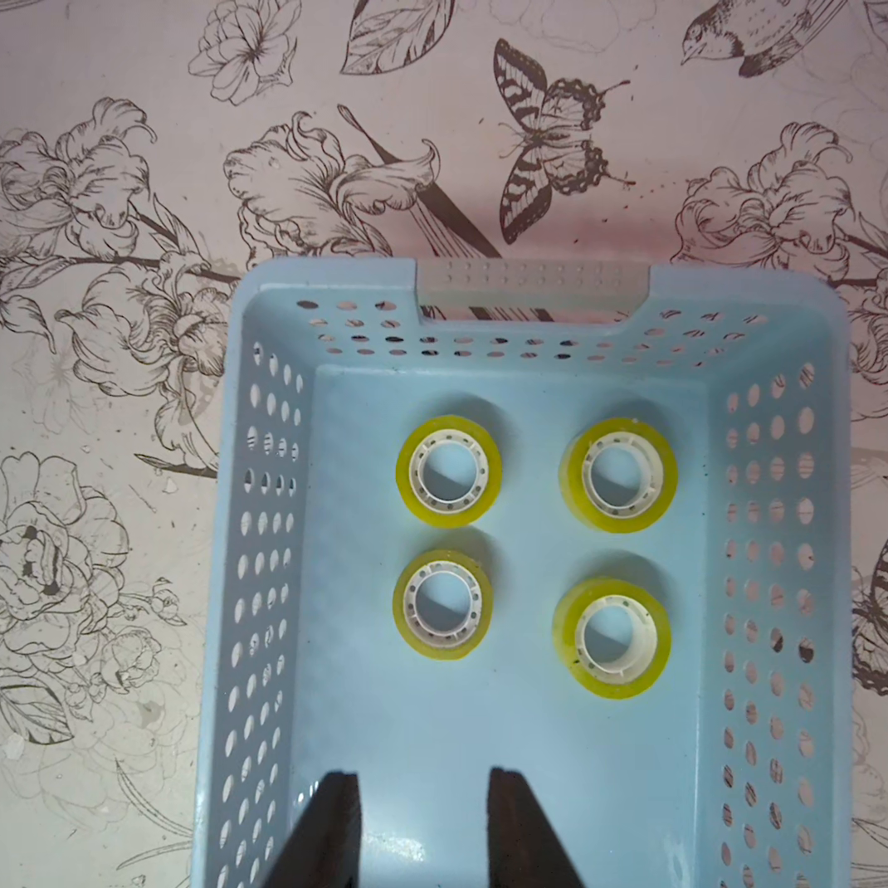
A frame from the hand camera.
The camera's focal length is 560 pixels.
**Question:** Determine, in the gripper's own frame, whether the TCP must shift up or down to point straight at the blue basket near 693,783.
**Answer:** down

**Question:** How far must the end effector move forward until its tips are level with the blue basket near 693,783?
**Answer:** 4.5 in

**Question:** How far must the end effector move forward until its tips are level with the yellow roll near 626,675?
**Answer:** 5.0 in

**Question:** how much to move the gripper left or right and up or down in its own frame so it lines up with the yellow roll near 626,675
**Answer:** right by 3.5 in and down by 3.6 in

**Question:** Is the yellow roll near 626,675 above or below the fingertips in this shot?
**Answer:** above

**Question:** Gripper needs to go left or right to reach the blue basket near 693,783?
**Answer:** right

